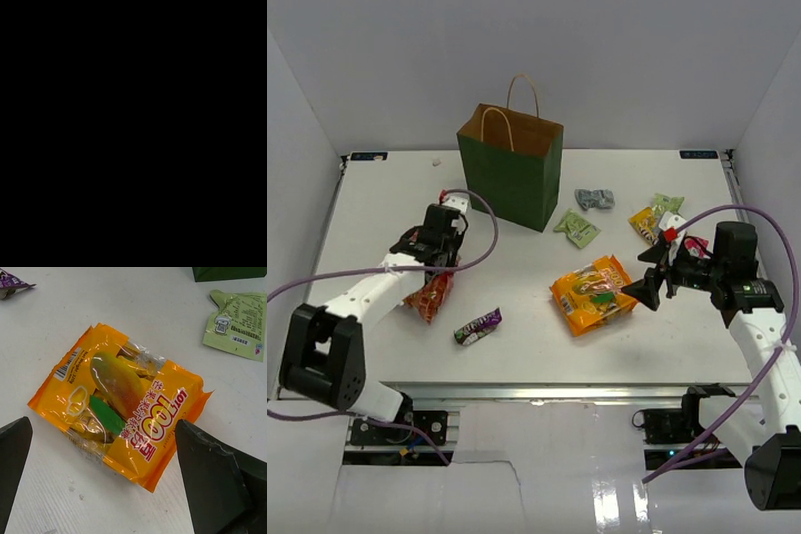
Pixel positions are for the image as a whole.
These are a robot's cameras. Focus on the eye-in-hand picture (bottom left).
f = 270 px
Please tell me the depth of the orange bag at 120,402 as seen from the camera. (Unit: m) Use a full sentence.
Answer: The camera is separated from the orange bag at 120,402 by 0.282 m.
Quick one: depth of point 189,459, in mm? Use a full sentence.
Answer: From the viewpoint of this photo, point 189,459 is 128 mm away.
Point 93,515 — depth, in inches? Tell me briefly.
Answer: Looking through the camera, point 93,515 is about 12.2 in away.
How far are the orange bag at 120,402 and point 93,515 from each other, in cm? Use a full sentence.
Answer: In the real scene, the orange bag at 120,402 and point 93,515 are separated by 13.9 cm, point to point.
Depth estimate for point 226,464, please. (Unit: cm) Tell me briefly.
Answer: Along the camera's viewing axis, point 226,464 is 8.9 cm out.
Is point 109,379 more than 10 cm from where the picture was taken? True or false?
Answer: True
